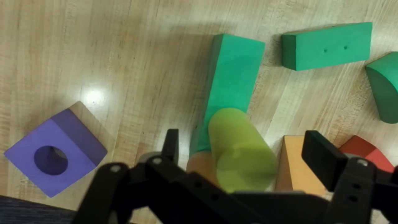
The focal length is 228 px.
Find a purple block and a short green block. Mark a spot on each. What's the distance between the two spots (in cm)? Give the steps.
Purple block: pixel (72, 156), depth ~ 25.7 cm
Short green block: pixel (334, 44), depth ~ 23.0 cm
Difference across the image ~ 30.2 cm
Depth difference = 25.7 - 23.0 = 2.7 cm
Distance = sqrt(difference across the image**2 + depth difference**2) = sqrt(30.2**2 + 2.7**2) = 30.3 cm
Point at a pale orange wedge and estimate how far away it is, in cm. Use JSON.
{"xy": [296, 168], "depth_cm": 27.8}
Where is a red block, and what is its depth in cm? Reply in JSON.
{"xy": [371, 149], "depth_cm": 26.9}
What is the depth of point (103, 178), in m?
0.098
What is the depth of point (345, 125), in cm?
29.7
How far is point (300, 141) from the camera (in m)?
0.296
